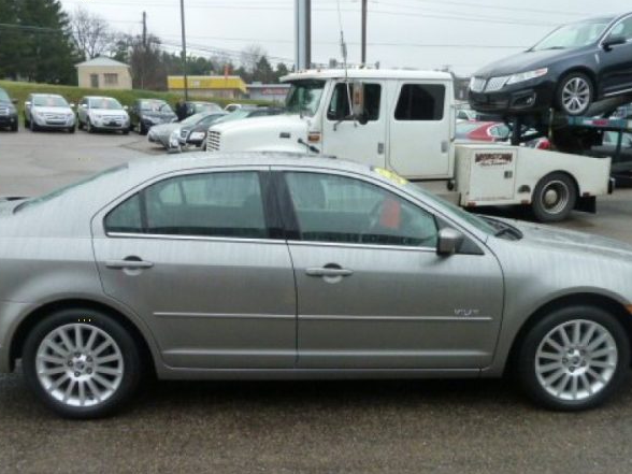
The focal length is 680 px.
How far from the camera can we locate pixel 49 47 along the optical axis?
63.9m

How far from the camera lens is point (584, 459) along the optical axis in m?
3.55

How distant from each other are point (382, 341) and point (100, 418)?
169 centimetres

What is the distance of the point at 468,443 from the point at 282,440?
1.02 m

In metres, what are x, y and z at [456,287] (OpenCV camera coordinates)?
(0.80, 0.29, 3.89)

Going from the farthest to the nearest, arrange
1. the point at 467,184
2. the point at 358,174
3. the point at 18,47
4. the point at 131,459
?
1. the point at 18,47
2. the point at 467,184
3. the point at 358,174
4. the point at 131,459

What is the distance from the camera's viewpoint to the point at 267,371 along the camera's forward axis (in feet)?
12.8

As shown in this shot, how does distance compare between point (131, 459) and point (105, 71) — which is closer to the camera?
point (131, 459)

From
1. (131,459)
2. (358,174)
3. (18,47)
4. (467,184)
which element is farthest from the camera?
(18,47)

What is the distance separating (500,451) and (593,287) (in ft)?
3.66

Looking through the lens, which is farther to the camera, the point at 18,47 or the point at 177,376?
the point at 18,47

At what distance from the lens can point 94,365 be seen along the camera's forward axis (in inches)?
150

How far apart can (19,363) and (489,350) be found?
10.4 ft

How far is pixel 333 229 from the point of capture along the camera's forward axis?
3.94m

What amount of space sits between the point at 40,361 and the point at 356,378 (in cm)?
181

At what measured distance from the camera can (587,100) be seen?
11351mm

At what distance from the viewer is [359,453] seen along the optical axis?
3.57 m

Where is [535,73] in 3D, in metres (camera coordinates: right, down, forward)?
(3.47, -2.58, 10.99)

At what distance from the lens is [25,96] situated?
45.7 metres

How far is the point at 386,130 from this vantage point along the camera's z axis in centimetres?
936

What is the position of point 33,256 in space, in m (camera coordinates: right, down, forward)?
(-1.56, 0.11, 3.72)

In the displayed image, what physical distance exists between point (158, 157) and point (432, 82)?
5879 mm

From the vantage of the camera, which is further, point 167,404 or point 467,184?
point 467,184
